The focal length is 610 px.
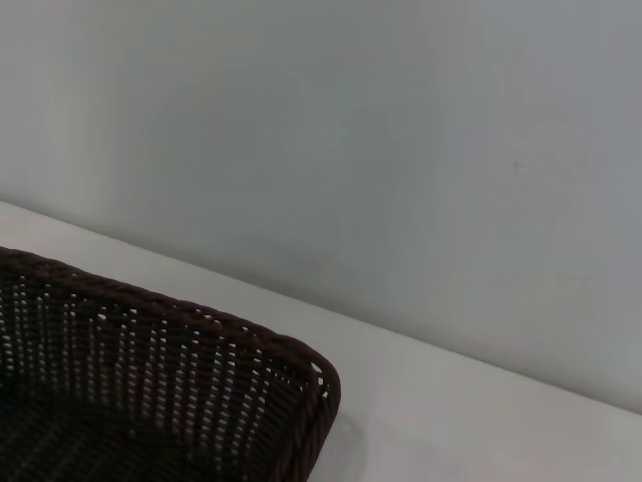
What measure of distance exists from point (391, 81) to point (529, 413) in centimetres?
24.7

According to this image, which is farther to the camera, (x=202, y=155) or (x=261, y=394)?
(x=202, y=155)

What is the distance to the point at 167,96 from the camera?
464 millimetres

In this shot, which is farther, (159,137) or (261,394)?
(159,137)

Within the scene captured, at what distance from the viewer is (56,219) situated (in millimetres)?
593

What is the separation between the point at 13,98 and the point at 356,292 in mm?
336

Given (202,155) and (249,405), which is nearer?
(249,405)

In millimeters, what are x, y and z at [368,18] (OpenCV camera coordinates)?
(25, -138, 376)

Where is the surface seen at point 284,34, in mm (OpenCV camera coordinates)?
(-29, -137, 402)

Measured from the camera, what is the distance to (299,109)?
0.432m

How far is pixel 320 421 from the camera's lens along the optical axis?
297mm

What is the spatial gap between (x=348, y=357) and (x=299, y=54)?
0.735 ft

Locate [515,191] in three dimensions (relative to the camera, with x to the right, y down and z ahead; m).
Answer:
(0.125, -0.034, 0.407)

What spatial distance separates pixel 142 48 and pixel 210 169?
0.334 feet

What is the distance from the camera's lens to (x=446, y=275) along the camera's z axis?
46.5cm

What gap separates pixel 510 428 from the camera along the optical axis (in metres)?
0.417

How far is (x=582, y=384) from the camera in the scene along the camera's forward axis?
0.462 metres

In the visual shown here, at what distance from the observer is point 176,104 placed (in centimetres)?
46.6

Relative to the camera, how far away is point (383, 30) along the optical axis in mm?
377

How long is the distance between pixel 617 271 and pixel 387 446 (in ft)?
0.634

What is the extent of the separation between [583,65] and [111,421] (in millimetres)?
352
